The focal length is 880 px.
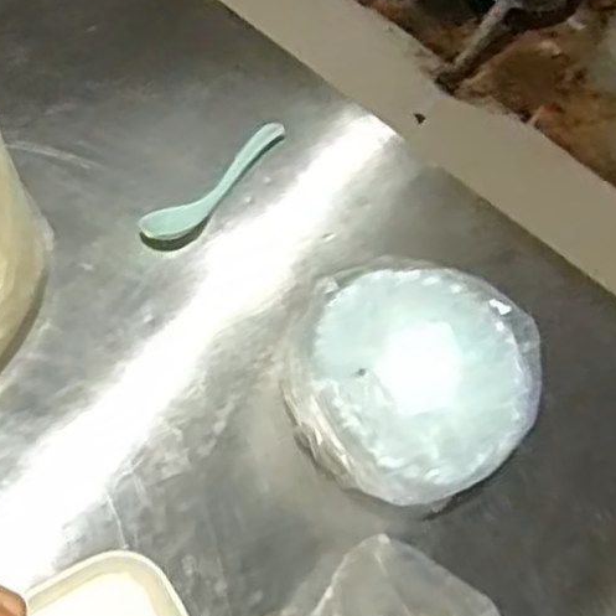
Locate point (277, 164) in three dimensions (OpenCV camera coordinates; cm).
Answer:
(-2.7, -12.5, 76.0)

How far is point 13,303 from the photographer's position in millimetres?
591

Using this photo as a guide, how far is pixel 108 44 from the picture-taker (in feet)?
2.523

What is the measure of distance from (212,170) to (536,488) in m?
0.338

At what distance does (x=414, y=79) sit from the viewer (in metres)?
1.858

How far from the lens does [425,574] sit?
0.596 meters

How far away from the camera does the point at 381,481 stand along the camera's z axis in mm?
605

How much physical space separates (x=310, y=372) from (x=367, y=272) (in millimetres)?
92

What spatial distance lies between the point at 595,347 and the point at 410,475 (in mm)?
235

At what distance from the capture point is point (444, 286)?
0.661 m

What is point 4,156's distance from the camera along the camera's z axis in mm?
636

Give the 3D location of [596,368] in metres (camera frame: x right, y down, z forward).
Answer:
(0.217, 0.041, 0.746)

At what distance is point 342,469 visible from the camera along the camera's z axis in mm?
646

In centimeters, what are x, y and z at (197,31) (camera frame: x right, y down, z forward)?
(-10.3, -26.2, 80.4)

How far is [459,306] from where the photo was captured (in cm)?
67.3

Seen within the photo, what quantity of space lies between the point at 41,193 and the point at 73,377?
0.157 metres

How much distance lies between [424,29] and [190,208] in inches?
52.80
